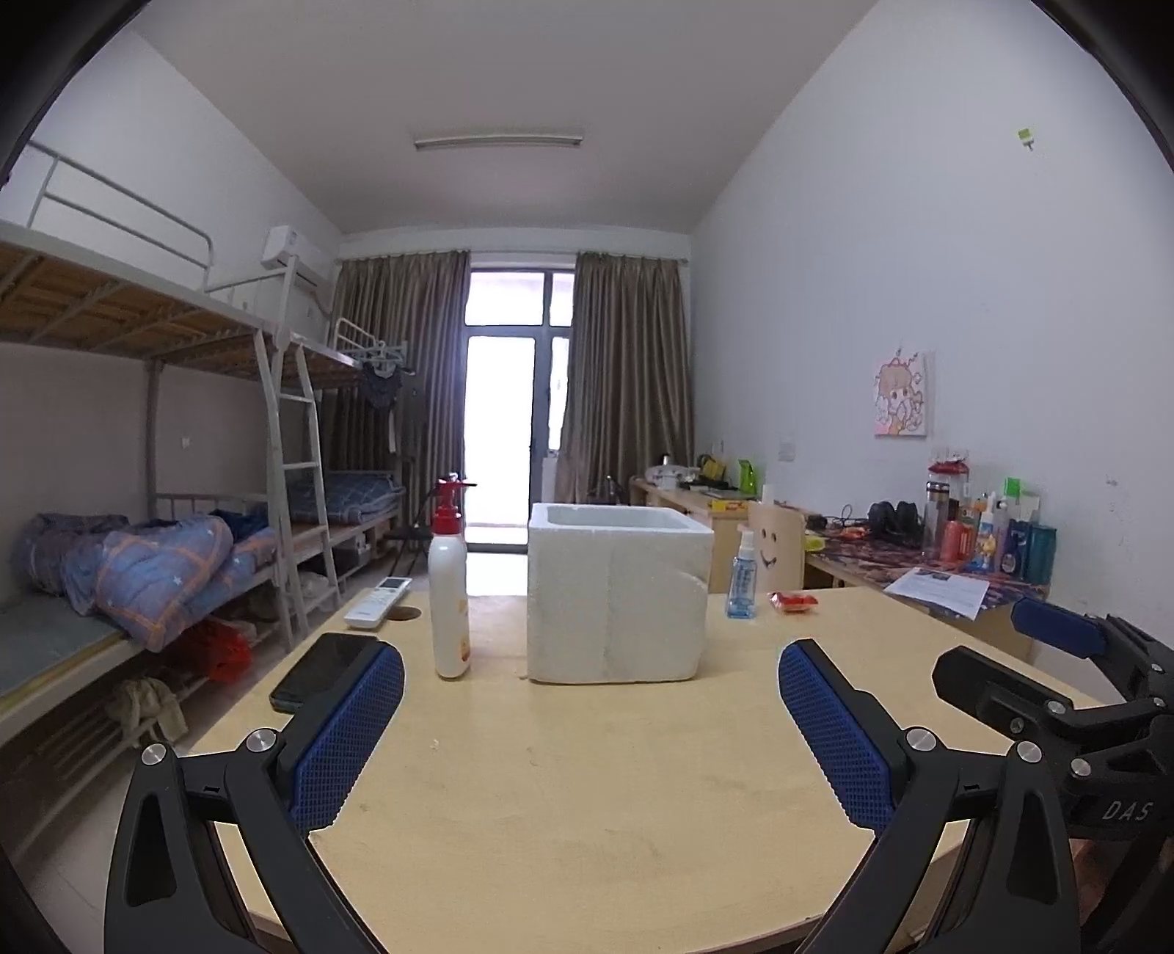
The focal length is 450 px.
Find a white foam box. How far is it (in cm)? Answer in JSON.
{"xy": [617, 577], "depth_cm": 41.9}
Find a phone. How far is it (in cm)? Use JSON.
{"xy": [336, 650], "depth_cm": 42.7}
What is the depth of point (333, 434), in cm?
360.2
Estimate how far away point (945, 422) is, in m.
1.131
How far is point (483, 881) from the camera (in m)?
0.187
